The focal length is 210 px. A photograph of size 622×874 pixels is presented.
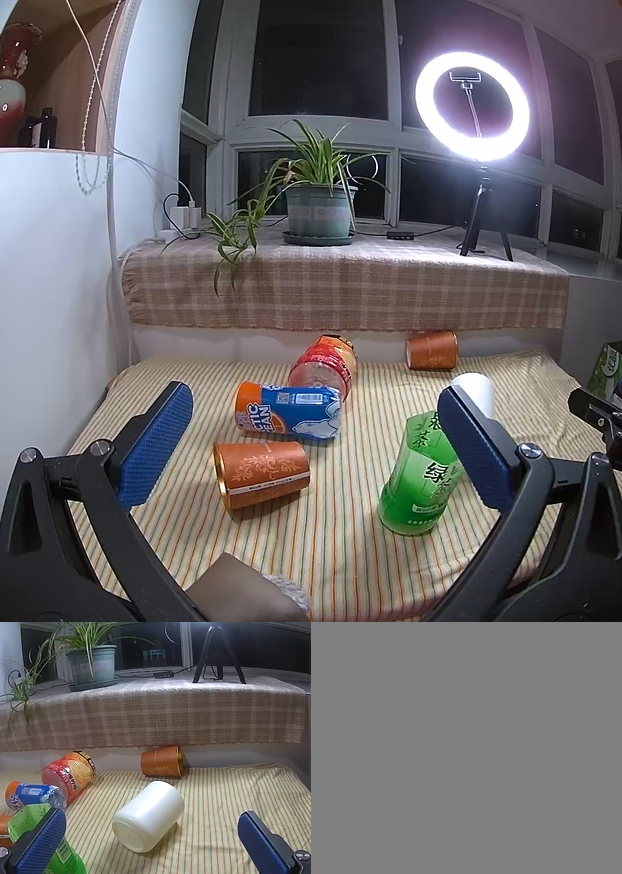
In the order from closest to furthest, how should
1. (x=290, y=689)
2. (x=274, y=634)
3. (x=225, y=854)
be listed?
(x=225, y=854)
(x=290, y=689)
(x=274, y=634)

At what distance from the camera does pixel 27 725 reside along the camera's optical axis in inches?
18.81

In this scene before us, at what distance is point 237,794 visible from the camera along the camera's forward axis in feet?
1.227

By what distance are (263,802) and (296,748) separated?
22.6 cm

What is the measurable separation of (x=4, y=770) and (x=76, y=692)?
364mm

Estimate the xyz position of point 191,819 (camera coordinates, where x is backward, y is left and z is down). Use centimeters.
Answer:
(-33.4, -6.2, 12.2)

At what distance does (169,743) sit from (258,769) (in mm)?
221

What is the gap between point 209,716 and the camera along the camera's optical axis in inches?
17.27

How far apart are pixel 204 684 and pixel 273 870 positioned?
43.0cm

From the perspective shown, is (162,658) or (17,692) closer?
(17,692)

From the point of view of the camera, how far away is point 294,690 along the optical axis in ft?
1.304

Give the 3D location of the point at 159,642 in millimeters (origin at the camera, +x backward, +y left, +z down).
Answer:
(-1098, -25, -618)

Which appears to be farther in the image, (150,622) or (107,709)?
(150,622)

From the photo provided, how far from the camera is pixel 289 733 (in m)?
0.426

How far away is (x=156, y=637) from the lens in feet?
3.554

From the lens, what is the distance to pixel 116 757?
499 mm

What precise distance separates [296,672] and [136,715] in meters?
1.235

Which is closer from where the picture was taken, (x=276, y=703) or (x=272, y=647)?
(x=276, y=703)

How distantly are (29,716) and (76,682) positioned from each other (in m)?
0.164

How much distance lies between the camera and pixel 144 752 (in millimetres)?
464

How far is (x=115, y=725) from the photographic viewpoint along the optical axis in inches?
18.30

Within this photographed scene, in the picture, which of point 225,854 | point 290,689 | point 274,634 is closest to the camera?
point 225,854

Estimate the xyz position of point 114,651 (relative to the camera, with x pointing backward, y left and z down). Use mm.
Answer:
(-545, 119, -281)
